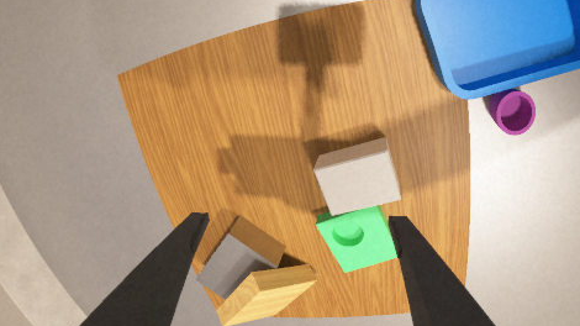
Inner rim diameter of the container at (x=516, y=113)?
29 mm.
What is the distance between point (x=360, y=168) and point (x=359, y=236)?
89 mm.
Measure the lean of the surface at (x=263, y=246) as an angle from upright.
0 degrees.
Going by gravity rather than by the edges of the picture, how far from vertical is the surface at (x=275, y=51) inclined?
90 degrees.
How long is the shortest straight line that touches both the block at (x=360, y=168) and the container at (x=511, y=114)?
90 mm.
